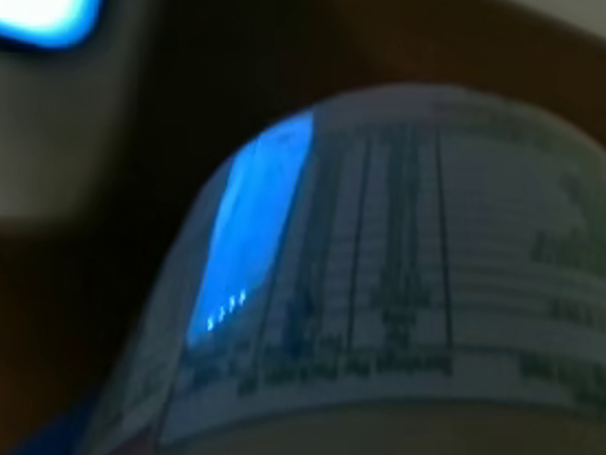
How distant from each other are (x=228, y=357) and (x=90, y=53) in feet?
0.406

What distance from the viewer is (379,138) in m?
0.081

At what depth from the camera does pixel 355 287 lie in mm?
64

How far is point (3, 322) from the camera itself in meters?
0.211

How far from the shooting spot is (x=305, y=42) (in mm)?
270

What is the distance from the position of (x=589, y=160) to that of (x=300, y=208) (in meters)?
0.035

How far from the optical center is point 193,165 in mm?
242

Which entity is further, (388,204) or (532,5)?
(532,5)

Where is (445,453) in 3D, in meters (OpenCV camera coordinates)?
(0.010, 0.016, 0.051)

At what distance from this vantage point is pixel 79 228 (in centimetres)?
22.3

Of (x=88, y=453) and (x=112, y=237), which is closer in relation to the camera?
(x=88, y=453)

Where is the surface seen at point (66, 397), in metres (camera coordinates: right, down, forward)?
(-0.064, 0.046, 0.214)

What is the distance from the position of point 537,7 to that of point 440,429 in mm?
299

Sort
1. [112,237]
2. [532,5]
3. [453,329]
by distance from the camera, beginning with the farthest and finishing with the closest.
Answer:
[532,5] → [112,237] → [453,329]

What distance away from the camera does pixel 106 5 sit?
0.545 feet

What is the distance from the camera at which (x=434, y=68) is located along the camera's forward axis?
293 millimetres

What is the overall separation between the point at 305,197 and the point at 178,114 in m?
0.175

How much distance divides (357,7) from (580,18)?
0.381 feet

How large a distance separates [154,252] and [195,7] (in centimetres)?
8.8

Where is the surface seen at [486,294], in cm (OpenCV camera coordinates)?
(1.6, 0.6, 6.1)

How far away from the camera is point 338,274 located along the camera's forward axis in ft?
0.217

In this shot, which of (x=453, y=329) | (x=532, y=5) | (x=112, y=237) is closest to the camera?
(x=453, y=329)

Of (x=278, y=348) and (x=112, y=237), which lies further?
(x=112, y=237)
